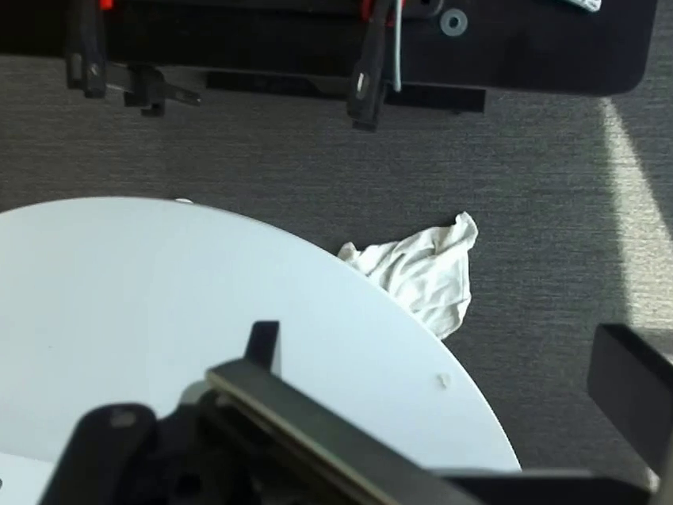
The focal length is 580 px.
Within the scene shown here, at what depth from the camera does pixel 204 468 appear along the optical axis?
0.351 feet

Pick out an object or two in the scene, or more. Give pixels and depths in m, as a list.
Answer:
- black platform (525, 51): 0.437 m
- round white table (120, 289): 0.672 m
- white cloth (426, 277): 1.381 m

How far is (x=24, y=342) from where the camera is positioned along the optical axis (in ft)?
2.294

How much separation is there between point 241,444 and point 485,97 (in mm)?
1295

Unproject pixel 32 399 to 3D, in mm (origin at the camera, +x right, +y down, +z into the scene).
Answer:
(-375, 182, 712)

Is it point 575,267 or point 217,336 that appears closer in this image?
point 217,336

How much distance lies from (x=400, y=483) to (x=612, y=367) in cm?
9.5

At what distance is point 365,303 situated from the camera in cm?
64.3

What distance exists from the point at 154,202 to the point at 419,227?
83.8 centimetres

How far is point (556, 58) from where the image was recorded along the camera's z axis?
434mm

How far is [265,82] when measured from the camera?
4.295 feet

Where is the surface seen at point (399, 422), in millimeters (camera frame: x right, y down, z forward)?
(72, 195, 662)

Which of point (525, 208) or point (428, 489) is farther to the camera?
point (525, 208)

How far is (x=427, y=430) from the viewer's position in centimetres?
66.0

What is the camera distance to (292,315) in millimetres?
654

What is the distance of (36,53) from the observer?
1.594ft

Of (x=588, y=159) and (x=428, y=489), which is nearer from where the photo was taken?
(x=428, y=489)

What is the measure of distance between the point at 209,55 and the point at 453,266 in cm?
99.7
